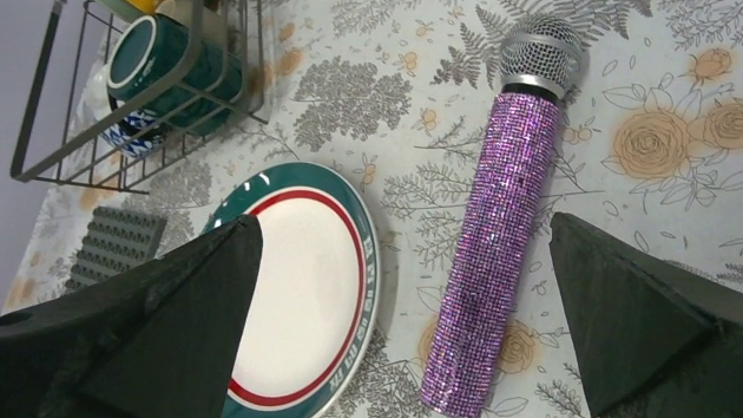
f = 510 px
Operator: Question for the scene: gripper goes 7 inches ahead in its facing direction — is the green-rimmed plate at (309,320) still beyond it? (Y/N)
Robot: N
